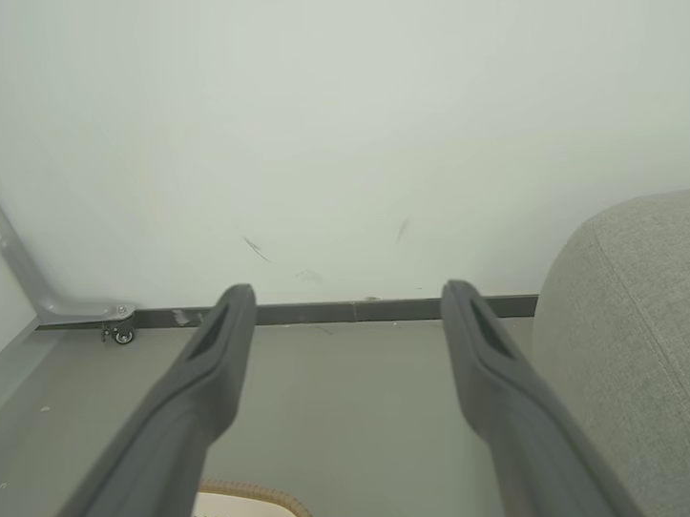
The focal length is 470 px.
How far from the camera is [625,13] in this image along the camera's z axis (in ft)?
1.88

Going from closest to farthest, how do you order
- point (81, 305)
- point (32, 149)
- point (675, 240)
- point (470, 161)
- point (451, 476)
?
point (675, 240)
point (451, 476)
point (470, 161)
point (32, 149)
point (81, 305)

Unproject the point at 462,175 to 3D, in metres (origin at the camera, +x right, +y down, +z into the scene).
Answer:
(0.174, -0.125, 0.714)

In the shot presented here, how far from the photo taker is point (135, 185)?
31.60 inches

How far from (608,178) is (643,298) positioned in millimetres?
407

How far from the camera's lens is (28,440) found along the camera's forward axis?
2.474 feet

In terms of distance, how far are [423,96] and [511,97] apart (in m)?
0.12

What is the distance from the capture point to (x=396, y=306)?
0.86 m

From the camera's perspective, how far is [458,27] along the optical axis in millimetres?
607

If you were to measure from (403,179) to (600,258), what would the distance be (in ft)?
1.21

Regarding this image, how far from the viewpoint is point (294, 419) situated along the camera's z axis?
720 millimetres

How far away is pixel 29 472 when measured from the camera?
698 millimetres

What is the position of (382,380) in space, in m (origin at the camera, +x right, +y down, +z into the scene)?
(0.060, 0.197, 0.762)

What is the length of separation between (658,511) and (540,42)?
1.779 ft

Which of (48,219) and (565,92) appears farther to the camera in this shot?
(48,219)

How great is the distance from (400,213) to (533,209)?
0.656 ft

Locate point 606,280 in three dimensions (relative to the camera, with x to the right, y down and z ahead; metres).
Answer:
(0.209, 0.018, 0.383)

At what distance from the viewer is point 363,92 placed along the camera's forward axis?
66.7 centimetres

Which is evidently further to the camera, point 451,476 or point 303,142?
point 303,142

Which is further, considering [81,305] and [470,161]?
[81,305]

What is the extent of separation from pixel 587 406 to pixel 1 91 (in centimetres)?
92.4

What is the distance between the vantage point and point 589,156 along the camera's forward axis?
673 mm

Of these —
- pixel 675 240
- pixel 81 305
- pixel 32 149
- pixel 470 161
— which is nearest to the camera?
pixel 675 240
